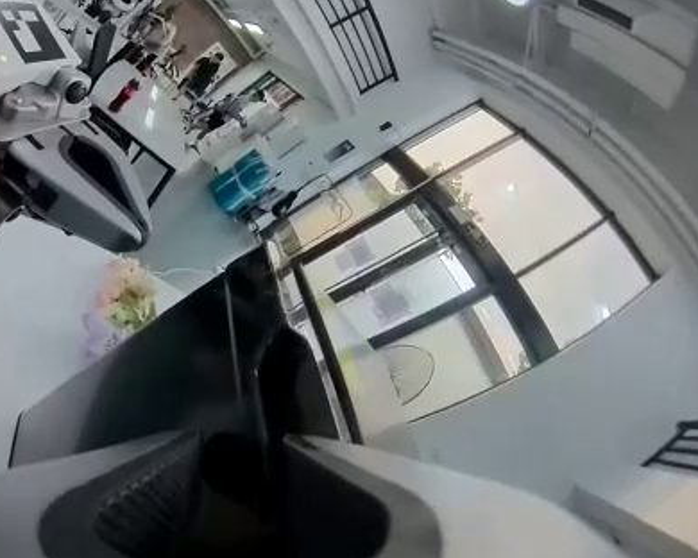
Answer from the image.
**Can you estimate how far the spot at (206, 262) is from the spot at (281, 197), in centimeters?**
206.3 centimeters

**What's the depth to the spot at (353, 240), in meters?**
The camera is 4.088 meters from the spot at (353, 240).

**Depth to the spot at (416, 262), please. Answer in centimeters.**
It's roughly 370.2 centimeters from the lens.

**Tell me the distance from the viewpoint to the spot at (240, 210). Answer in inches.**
160.2 inches from the camera.

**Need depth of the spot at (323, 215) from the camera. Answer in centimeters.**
Its depth is about 439.8 centimeters.

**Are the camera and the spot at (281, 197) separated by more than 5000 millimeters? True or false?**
false

